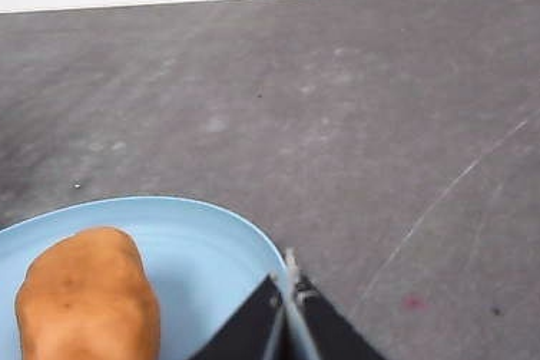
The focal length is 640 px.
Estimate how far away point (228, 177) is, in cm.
43.1
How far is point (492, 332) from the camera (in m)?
0.287
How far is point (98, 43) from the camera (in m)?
0.699
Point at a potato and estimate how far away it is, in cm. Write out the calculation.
Pixel: (85, 303)
Edges: (21, 331), (158, 310)
Size in pixels = √((158 - 21)² + (331 - 310)²) = 139 px
Physical size ≈ 5.3 cm
Depth = focal length · physical size / size in pixels = 640 · 5.3 / 139 = 24.4 cm
